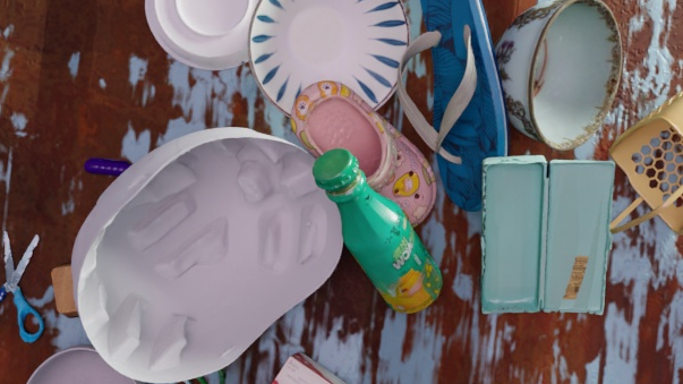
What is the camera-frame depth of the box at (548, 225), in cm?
108.8
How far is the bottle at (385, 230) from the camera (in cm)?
106.1
